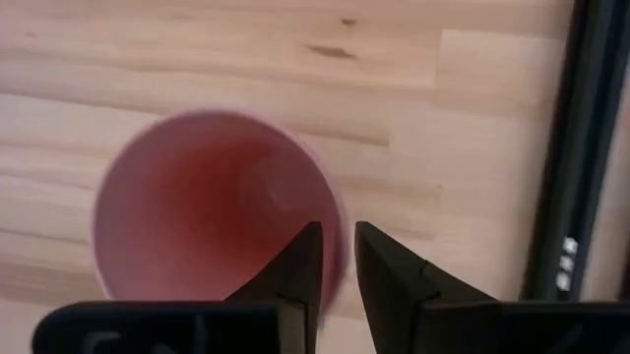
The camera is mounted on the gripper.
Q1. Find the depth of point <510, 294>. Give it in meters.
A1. Roughly 0.200 meters

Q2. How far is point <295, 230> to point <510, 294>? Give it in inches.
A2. Roughly 5.6 inches

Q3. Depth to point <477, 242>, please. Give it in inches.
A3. Roughly 7.8 inches

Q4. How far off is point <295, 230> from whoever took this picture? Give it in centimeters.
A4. Roughly 20.1 centimeters

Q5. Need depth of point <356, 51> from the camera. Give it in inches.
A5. Roughly 7.8 inches

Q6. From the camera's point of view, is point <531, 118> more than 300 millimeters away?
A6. No

